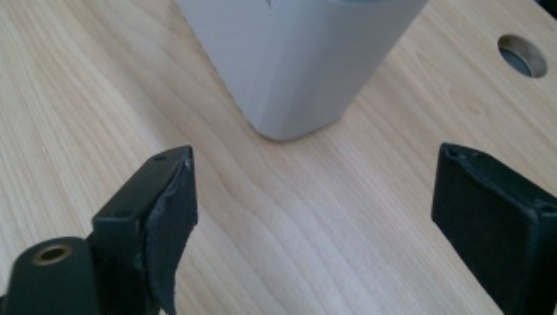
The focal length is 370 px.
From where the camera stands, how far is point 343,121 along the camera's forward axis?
24.0cm

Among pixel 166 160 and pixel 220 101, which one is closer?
pixel 166 160

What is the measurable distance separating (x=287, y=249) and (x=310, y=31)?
11.3 centimetres

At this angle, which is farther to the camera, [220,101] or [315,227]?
[220,101]

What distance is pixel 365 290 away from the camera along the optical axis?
0.647 ft

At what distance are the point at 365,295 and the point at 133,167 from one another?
13.9cm

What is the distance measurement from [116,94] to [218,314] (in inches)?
5.19

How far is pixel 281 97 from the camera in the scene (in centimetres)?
17.6

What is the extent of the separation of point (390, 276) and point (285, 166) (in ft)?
0.28

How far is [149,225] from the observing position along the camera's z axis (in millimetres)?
67

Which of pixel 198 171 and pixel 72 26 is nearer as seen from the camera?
pixel 198 171

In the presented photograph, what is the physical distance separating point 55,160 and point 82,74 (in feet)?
0.18

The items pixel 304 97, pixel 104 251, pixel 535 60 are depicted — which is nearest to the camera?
pixel 104 251

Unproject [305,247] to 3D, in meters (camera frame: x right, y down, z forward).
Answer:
(0.015, 0.048, 0.199)

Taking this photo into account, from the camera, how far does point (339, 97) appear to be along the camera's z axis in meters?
0.20

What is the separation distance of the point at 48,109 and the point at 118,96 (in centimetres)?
3.6

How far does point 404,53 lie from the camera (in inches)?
11.11

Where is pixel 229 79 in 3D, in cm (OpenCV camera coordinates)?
(-2.9, -4.6, 21.4)

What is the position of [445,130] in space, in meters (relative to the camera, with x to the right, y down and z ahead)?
(0.118, -0.019, 0.258)

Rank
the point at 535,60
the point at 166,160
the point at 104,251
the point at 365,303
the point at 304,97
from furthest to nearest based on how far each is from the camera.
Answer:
the point at 535,60 > the point at 365,303 > the point at 304,97 > the point at 166,160 > the point at 104,251

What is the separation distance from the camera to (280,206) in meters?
0.20

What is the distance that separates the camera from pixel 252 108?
0.20 metres

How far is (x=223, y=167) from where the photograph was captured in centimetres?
20.7
